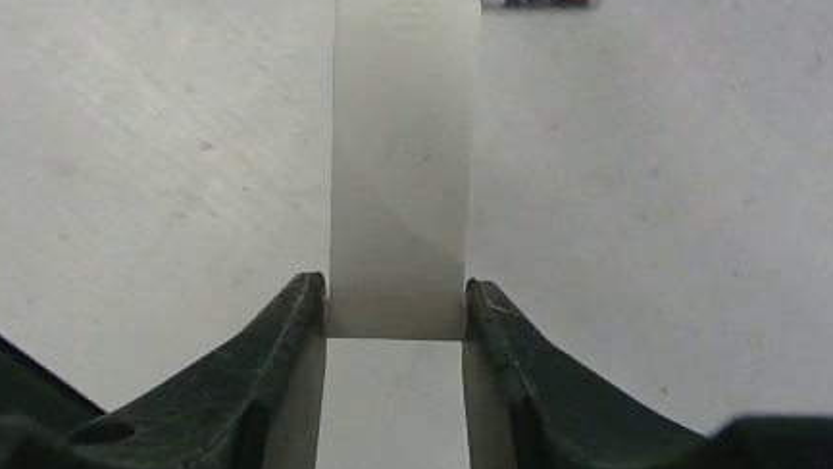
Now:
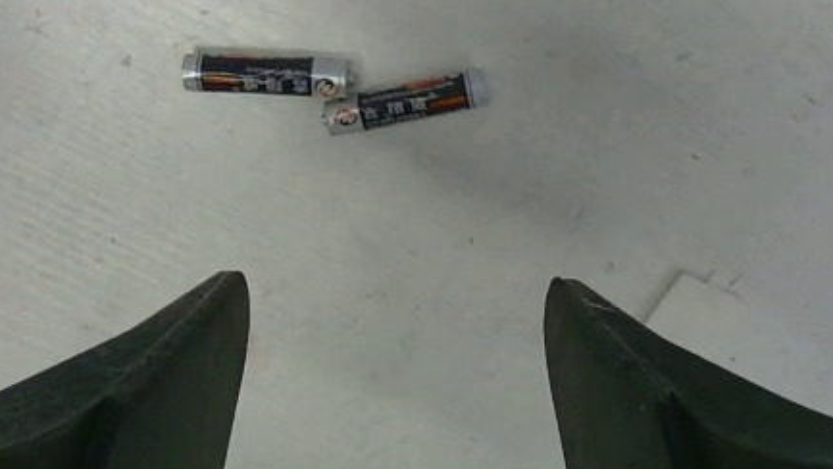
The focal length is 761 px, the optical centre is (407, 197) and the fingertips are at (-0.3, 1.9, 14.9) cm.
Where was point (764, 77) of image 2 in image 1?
[790, 35]
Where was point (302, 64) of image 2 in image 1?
out of view
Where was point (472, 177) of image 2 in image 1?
[570, 69]
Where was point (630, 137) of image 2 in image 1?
[690, 62]
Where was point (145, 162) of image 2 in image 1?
[317, 3]
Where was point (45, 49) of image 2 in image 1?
out of view
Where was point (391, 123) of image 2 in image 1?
[524, 6]
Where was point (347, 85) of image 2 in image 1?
out of view
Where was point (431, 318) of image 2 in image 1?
[509, 191]
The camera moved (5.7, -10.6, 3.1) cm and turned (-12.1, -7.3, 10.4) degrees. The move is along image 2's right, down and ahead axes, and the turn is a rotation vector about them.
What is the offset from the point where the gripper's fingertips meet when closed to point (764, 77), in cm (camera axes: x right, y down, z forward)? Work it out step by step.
Same point in image 1: (790, 35)
Lens distortion: small
Without the rotation = (790, 35) rotated by (12.1, 7.3, -10.4) degrees = (902, -254)
Disparity in y = -254 - 77 = -331 px
Pixels from centre = -254 - 197 = -451 px
Depth = (focal length * move down - pixels from centre * move ahead) / disparity = (761 * (-10.6) - (-451) * 3.1) / (-331) = (-8066.6 - (-1398.1)) / (-331) = -6668.5 / (-331) = 20.1 cm
Right of the camera = (x - centre x) * depth / focal length = (764 - 407) * 20.1 / 761 = 9.4 cm
Down from the camera = (y - centre y) * depth / focal length = (77 - 197) * 20.1 / 761 = -3.2 cm
Offset = (right, down, depth) - fingertips = (9.4, -3.2, 20.1) - (-0.3, 1.9, 14.9) = (9.7, -5.1, 5.2) cm
Between the fingers? no
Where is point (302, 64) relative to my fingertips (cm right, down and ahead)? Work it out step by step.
Same point in image 1: out of view, so can't triangulate
Estimated depth: about 19.3 cm
Right of the camera = (x - centre x) * depth / focal length = (302 - 407) * 19.3 / 761 = -2.7 cm
Down from the camera = (y - centre y) * depth / focal length = (64 - 197) * 19.3 / 761 = -3.4 cm
Offset = (right, down, depth) - fingertips = (-2.7, -3.4, 19.3) - (-0.3, 1.9, 14.9) = (-2.4, -5.3, 4.4) cm
Between the fingers? no
